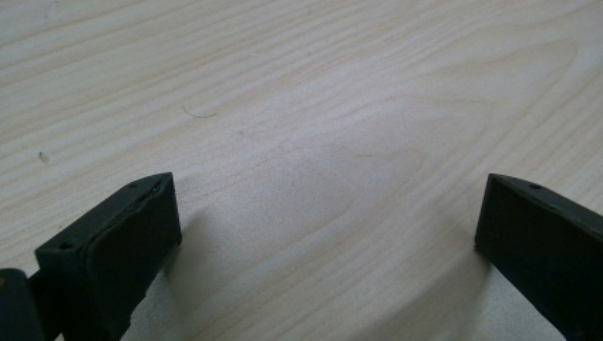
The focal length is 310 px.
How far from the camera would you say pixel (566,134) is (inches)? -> About 4.4 inches.
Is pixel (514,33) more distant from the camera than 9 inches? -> No
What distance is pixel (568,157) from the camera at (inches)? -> Estimated at 4.2 inches.
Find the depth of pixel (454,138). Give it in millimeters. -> 111 millimeters from the camera.
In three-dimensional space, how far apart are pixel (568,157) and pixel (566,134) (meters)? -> Around 0.010 meters.
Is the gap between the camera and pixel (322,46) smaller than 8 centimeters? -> No
